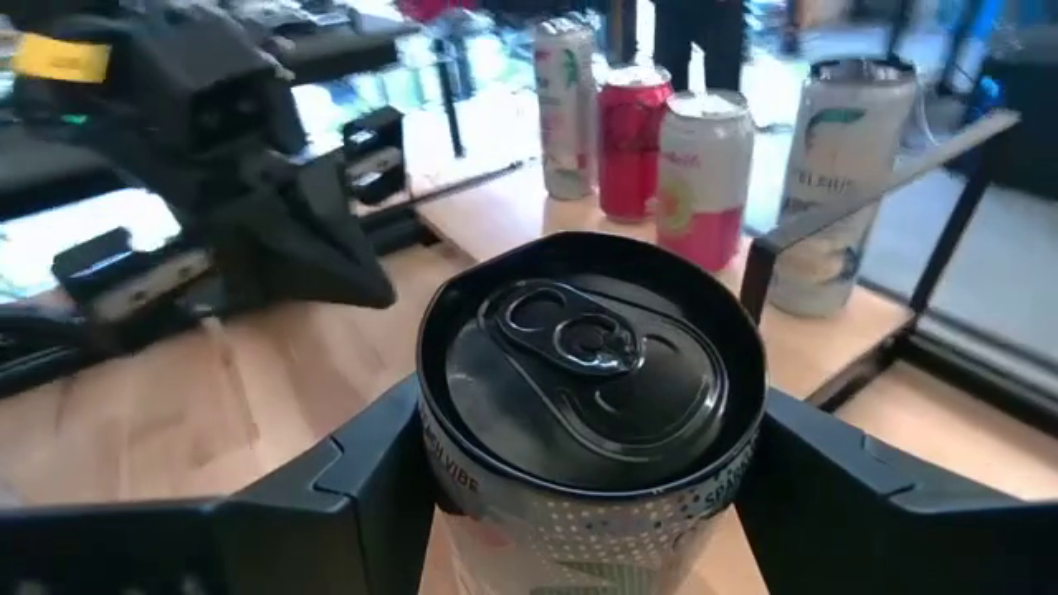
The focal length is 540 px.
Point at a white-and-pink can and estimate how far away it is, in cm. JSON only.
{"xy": [706, 124], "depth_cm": 35.0}
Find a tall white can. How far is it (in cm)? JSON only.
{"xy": [857, 93], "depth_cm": 27.6}
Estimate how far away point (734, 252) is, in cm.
40.6
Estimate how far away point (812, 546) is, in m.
0.070
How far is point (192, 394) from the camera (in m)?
0.441
